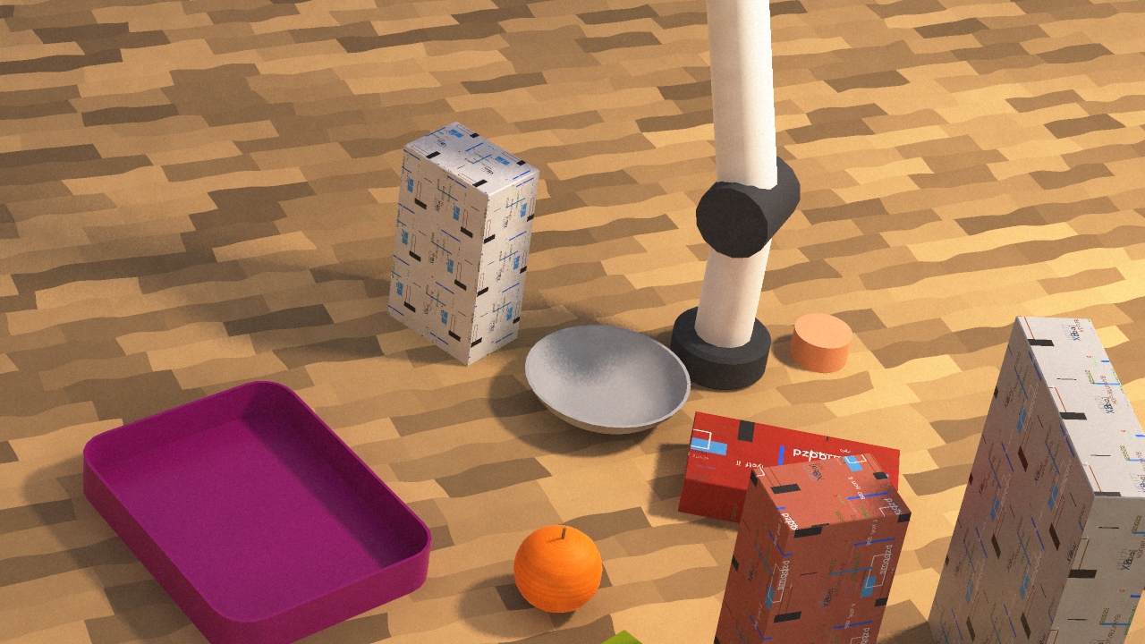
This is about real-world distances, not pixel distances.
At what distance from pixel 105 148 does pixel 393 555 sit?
61.4 centimetres

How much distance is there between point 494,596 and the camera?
1778mm

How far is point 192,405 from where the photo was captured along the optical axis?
1.864 meters

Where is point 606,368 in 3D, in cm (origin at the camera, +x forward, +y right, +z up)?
(201.7, 2.9, -3.9)

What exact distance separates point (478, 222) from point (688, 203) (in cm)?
38.4

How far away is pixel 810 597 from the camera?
5.463ft

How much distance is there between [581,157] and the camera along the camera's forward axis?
229.9cm

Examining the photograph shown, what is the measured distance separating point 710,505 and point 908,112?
2.373 ft

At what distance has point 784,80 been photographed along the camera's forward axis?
247.4 cm

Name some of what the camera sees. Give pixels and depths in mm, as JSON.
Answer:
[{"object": "cap", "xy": [820, 343], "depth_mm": 2050}, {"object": "tray", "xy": [255, 515], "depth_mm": 1813}]

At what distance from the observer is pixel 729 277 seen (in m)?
1.972

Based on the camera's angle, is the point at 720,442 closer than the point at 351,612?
No

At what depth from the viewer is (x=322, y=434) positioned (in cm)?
186.7

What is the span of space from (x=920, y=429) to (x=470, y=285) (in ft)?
1.329

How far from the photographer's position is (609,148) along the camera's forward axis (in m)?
2.319

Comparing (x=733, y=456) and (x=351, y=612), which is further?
(x=733, y=456)

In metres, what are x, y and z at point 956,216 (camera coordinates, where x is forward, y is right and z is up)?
(2.299, 0.375, 0.104)
